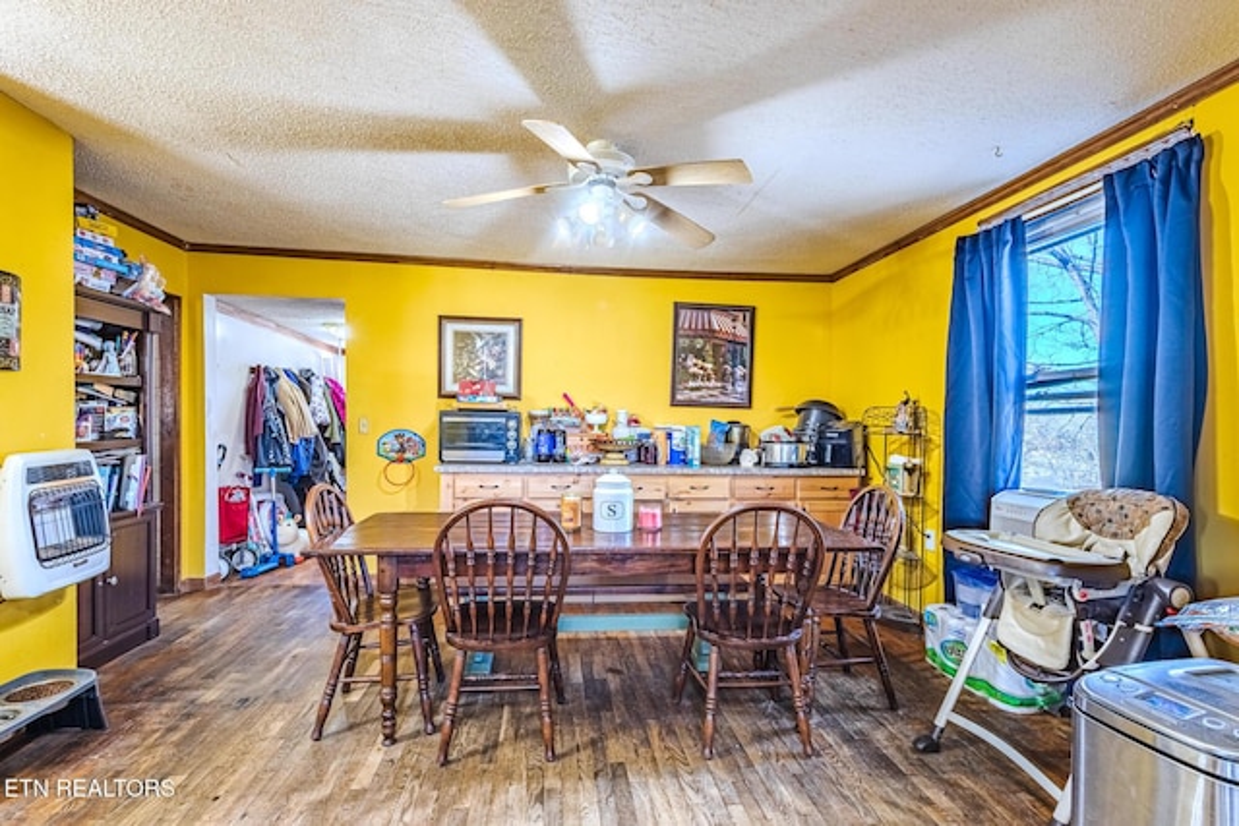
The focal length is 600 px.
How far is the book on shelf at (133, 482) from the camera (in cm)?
303.5
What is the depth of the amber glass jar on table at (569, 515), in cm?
259.2
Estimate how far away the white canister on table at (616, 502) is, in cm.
252.7
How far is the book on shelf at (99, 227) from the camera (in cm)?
282.4
